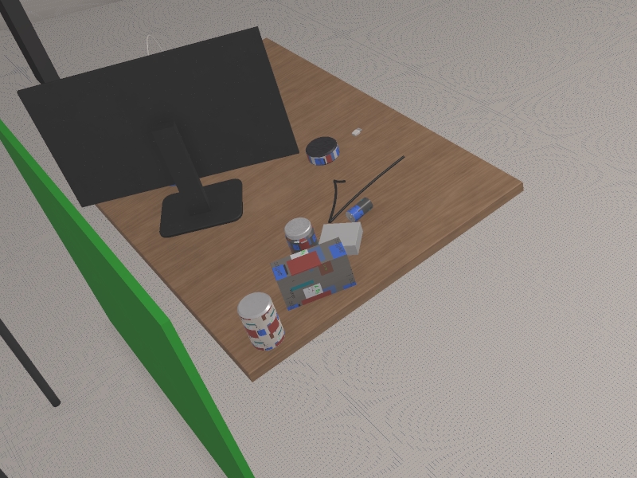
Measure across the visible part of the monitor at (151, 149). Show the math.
Actual span ≈ 57.5 cm
Opposite edges: (62, 173), (286, 113)
Span in the image = sqrt((286 - 62)^2 + (173 - 113)^2) = 232 px
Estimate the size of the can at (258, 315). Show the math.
Actual span ≈ 12.5 cm
Opposite edges: (249, 294), (272, 348)
Span in the image = sqrt((272 - 249)^2 + (348 - 294)^2) = 59 px
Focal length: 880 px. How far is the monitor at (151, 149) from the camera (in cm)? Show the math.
Distance = focal length * actual span / span in the image = 880 * 57.5 / 232 = 218.1 cm
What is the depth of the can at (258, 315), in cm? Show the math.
Distance = focal length * actual span / span in the image = 880 * 12.5 / 59 = 186.4 cm
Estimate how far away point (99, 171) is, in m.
2.18
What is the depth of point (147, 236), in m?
2.25
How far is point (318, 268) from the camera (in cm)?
187.9
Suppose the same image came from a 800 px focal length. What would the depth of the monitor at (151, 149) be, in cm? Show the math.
Distance = focal length * actual span / span in the image = 800 * 57.5 / 232 = 198.3 cm
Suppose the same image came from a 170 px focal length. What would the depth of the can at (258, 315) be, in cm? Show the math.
Distance = focal length * actual span / span in the image = 170 * 12.5 / 59 = 36.0 cm
